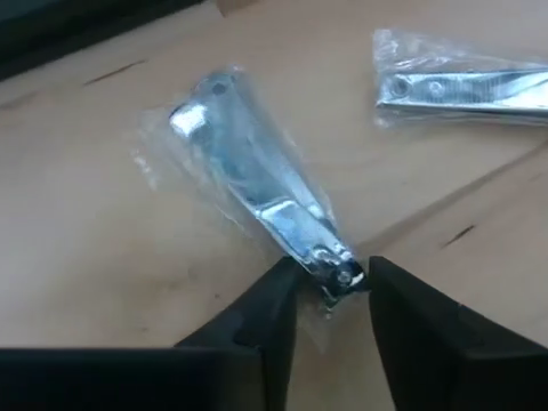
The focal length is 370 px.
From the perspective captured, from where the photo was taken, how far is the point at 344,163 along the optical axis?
114 millimetres

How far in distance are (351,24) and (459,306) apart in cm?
9.6

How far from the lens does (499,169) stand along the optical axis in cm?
11.5

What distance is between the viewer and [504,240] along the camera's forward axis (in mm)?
112

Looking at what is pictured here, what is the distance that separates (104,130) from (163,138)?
0.018 metres

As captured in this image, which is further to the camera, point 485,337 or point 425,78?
point 425,78

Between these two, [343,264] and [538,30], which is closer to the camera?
[343,264]

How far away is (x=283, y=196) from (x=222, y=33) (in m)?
0.059

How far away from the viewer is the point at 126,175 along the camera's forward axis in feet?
0.370

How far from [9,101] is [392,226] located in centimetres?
12.1

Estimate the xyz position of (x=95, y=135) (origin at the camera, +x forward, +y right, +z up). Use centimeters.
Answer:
(11.4, -5.3, 2.1)

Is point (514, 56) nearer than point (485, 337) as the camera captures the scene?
No

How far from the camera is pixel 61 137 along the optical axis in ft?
0.375

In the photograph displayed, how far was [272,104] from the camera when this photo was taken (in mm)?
117

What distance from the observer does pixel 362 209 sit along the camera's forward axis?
0.112 meters

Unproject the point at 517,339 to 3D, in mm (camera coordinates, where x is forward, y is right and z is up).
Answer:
(58, 41, -22)

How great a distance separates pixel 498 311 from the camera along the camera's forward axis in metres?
0.108
